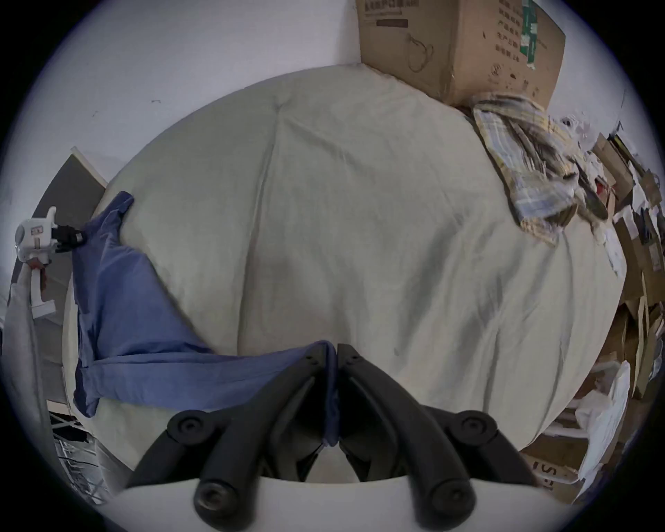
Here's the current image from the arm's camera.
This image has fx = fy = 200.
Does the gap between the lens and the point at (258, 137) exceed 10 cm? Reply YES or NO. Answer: YES
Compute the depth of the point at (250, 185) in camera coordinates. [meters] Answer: 0.231 m
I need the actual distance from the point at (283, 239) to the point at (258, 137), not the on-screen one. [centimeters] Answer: 23.7 cm
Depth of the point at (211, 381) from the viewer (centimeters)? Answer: 14.2 cm
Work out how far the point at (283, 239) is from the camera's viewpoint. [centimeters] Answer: 19.2 cm
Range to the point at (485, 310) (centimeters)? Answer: 14.3 cm
